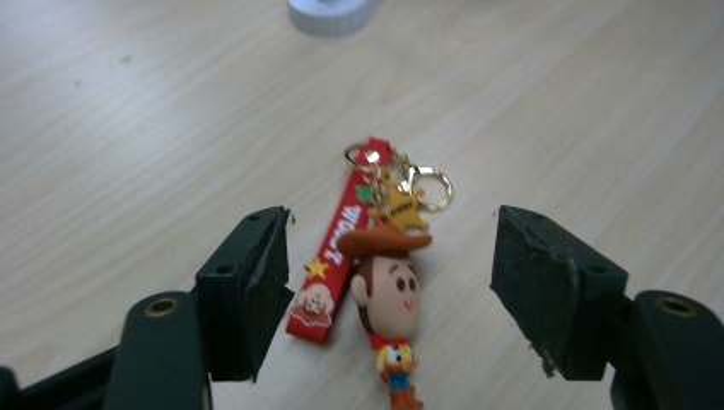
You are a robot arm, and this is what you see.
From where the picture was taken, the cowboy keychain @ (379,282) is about 13.8 cm away.
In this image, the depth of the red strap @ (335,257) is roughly 16.2 cm.
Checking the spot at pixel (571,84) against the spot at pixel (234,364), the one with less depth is the spot at pixel (234,364).
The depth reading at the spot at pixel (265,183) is 19.2 cm.
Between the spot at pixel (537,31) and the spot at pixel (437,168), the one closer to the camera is the spot at pixel (437,168).
